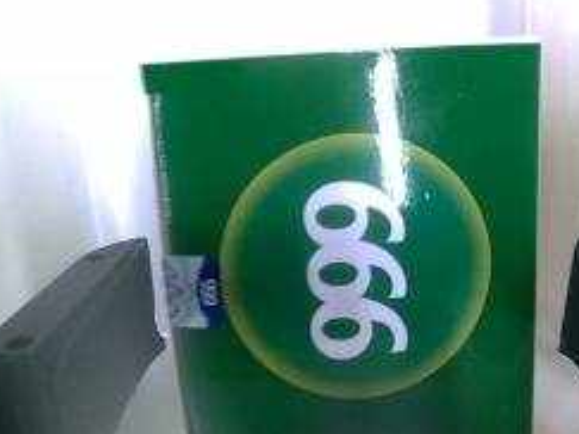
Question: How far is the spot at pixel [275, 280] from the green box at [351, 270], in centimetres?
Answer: 1.5cm

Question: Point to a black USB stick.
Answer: I don't see any black USB stick in this image.

